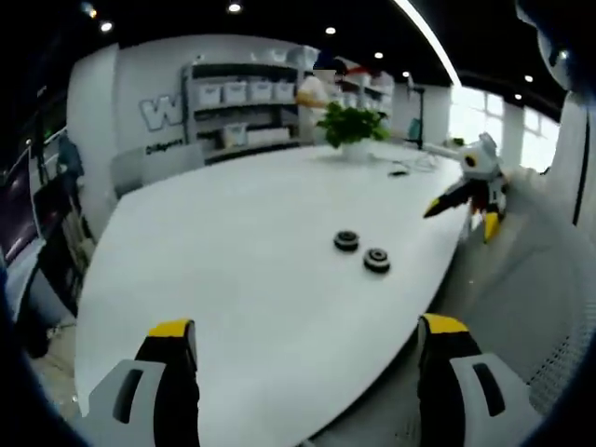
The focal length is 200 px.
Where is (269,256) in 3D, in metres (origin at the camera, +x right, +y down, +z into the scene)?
(-0.054, 0.045, 0.318)

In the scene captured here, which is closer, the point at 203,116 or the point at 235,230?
the point at 235,230

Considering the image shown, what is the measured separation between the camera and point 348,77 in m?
2.706

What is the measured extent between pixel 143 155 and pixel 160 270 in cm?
252.1

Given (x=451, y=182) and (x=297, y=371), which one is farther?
(x=451, y=182)

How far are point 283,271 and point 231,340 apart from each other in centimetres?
12.9

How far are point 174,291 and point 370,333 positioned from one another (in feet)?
0.902

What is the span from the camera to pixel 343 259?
308mm

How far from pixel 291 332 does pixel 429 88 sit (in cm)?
592.0

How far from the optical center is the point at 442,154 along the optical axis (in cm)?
258.9

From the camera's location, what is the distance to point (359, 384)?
142mm

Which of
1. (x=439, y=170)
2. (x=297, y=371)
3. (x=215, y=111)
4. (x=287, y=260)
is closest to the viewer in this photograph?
(x=297, y=371)

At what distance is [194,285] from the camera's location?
0.257 m

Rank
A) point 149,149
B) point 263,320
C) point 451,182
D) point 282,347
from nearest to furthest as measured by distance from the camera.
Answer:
point 282,347 < point 263,320 < point 451,182 < point 149,149

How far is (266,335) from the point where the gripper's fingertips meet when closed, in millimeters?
109

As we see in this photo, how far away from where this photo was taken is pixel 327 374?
15.4 centimetres

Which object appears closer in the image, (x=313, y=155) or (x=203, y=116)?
(x=313, y=155)

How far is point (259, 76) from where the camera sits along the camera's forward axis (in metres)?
2.195

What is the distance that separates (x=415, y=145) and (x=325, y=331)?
231.0 centimetres

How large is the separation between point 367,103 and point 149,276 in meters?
4.227

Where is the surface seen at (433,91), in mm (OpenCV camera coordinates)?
(3355, -3528, 3333)

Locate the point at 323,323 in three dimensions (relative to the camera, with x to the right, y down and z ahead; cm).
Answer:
(2.4, 10.9, 20.9)

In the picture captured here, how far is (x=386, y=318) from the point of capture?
20.7 centimetres

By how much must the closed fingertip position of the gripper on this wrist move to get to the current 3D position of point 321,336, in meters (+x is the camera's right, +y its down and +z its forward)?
(0.017, 0.059, 0.079)

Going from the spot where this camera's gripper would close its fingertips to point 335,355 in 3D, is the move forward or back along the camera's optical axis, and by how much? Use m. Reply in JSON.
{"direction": "forward", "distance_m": 0.058}

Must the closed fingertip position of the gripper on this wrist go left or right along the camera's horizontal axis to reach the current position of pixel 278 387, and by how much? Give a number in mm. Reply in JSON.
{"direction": "left", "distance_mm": 26}

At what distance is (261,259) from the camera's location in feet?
1.026
